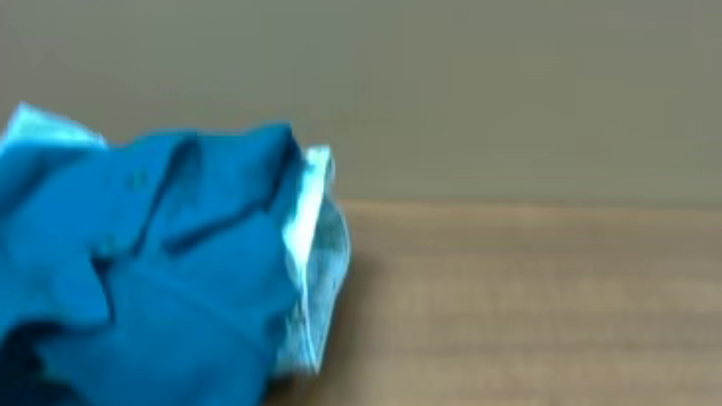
[request] Depth to the spot at (517, 341), please. Answer in a sentence.
[reply] I'd estimate 0.446 meters.
[request] How far does the camera sit from the spot at (204, 381)? Tell me briefly.
[reply] Somewhere near 0.330 meters.
[request] Camera distance of the spot at (620, 397)? Answer in a sentence.
[reply] It's about 0.391 meters away.
[request] how about the spot at (677, 119), is it farther than 0.4 meters from the camera
Return a boolean.
[reply] True
[request] Camera-to-spot at (358, 4) range? Tell me briefly.
[reply] 0.568 meters.
[request] Could you work out the distance between the spot at (358, 4) and the spot at (444, 117)? Tell me briefly.
[reply] Approximately 0.127 meters.
[request] Give me the range from the camera to the spot at (444, 117). Tell me briefly.
[reply] Close to 0.609 meters.
